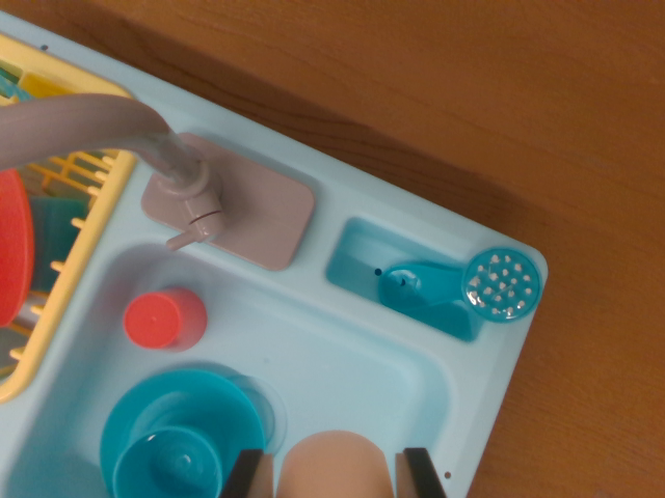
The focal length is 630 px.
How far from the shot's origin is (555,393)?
45.0cm

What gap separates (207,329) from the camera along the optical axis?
0.403 metres

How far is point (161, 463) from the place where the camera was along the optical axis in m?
0.384

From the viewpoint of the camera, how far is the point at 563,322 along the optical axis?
45.5cm

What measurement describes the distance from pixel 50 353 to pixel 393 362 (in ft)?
0.656

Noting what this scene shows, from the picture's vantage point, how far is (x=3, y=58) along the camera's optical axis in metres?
0.340

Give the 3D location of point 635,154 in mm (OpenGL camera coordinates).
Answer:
(217, 74, -464)

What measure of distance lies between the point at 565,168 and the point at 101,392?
35.0 centimetres

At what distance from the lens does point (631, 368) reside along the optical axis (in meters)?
0.454

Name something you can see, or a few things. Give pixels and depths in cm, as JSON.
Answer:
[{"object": "grey tap", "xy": [187, 192], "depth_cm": 29.0}, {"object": "detergent bottle", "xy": [335, 467], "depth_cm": 15.0}, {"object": "light blue sink", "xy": [343, 352], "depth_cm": 40.7}, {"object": "teal scoop", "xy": [457, 285], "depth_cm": 35.7}, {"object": "red cup", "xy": [164, 319], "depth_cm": 34.8}, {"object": "wooden table", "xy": [468, 93], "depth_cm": 46.1}]

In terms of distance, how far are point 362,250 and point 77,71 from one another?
18.9 cm

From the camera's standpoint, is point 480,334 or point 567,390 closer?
point 480,334

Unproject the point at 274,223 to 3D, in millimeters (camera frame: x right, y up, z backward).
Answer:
(-32, 17, -332)

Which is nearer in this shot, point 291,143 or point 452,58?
point 291,143

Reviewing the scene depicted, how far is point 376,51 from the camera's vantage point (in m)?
0.460

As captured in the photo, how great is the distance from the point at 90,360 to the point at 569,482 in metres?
0.329

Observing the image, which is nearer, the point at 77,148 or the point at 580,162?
the point at 77,148

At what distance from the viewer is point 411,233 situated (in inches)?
13.88
